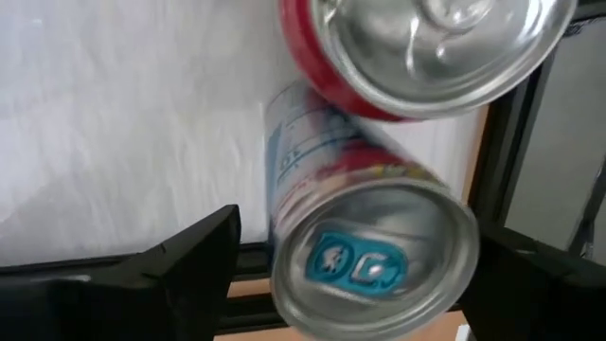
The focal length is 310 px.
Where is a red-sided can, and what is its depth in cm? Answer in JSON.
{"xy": [426, 47], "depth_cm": 6.5}
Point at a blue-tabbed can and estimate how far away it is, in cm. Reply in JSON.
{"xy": [369, 251], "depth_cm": 7.6}
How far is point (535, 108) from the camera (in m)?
0.200
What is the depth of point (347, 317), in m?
0.083
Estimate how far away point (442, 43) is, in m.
0.064
